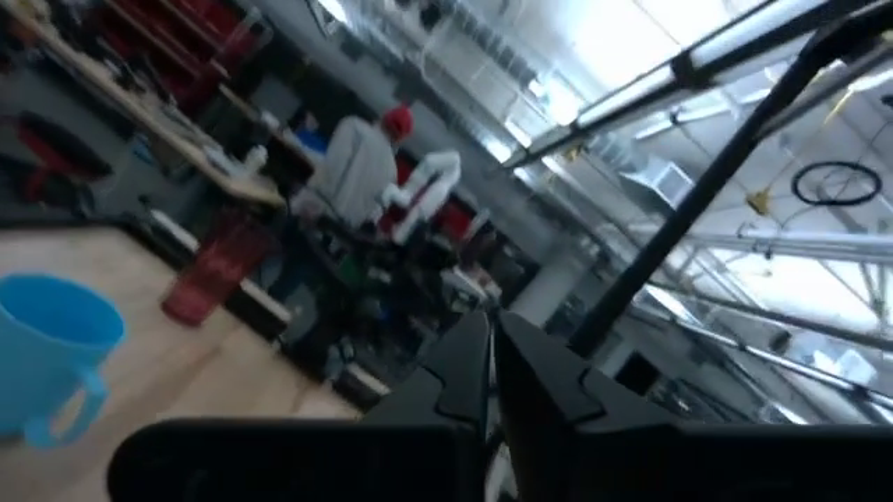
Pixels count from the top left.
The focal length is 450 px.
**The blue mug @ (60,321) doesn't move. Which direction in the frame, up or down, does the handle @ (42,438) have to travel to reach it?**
up

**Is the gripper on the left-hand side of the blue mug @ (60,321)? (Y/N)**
N

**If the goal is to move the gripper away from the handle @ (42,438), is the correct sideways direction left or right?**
right

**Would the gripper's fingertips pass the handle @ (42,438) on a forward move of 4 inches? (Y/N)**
N

